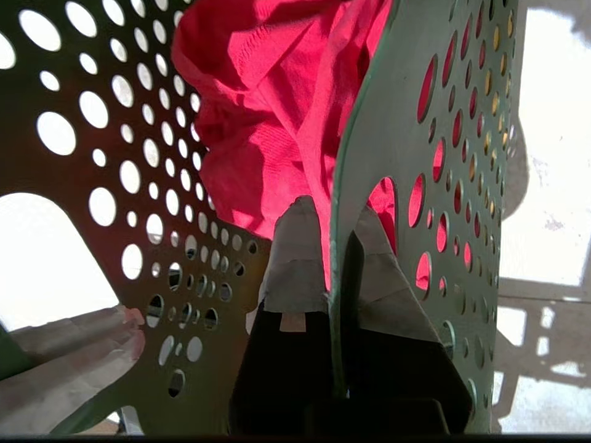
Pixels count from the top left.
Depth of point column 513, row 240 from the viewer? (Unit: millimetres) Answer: 479 mm, roughly.
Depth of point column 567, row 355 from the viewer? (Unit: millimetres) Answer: 508 mm, roughly.
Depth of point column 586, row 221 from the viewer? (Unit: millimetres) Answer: 439 mm, roughly.
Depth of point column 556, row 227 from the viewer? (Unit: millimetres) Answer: 455 mm, roughly.
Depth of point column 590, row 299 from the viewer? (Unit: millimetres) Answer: 473 mm, roughly.
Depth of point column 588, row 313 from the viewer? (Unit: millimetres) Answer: 480 mm, roughly.
